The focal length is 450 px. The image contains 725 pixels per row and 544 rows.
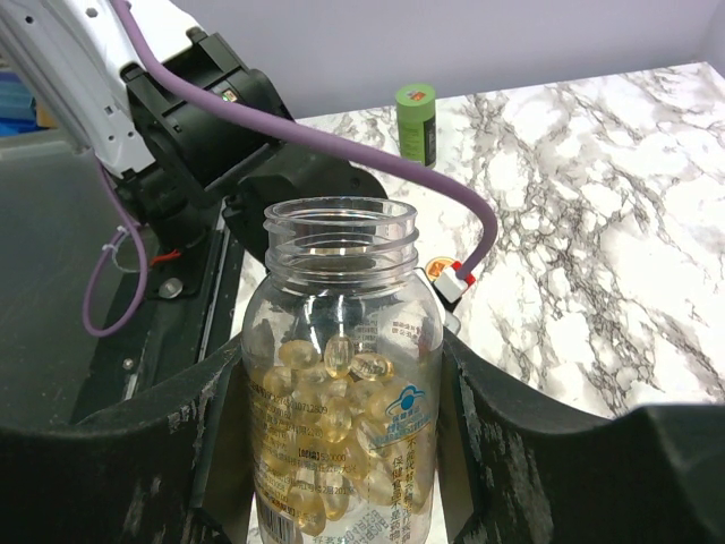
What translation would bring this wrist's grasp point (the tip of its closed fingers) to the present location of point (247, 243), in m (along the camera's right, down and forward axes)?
(-0.074, -0.041, 0.151)

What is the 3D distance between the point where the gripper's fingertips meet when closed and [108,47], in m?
0.223

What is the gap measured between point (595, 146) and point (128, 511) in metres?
0.676

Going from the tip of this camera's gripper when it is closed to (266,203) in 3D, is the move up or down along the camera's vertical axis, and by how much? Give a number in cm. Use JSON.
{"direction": "up", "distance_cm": 6.0}

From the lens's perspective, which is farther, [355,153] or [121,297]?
[121,297]

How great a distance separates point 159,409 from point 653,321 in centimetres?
48.5

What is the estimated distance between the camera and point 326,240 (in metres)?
0.091

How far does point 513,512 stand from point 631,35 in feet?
2.781

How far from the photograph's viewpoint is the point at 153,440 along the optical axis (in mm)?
65

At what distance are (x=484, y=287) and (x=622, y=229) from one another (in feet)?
0.595

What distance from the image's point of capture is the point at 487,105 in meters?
0.693

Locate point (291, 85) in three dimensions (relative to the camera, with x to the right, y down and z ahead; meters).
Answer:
(-0.122, -0.311, 0.730)

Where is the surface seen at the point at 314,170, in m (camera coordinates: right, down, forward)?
(-0.026, -0.052, 0.225)

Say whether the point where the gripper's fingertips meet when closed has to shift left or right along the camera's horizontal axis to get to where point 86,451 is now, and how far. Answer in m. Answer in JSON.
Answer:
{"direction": "left", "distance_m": 0.025}

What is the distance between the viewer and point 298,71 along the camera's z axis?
714 millimetres

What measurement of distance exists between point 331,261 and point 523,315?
1.349 ft

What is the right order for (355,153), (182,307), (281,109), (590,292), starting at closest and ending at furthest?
(355,153)
(281,109)
(590,292)
(182,307)

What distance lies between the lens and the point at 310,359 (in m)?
0.091

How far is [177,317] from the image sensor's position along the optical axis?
52.2 cm

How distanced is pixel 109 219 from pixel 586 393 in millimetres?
655

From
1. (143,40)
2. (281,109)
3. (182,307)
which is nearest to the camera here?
(143,40)

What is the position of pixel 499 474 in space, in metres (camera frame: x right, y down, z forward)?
(0.021, 0.031, 0.069)

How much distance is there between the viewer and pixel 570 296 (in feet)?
1.538

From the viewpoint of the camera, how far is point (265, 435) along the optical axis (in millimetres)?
100

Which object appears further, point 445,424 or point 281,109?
point 281,109

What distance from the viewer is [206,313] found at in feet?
1.726

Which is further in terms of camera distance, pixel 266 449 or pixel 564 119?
pixel 564 119
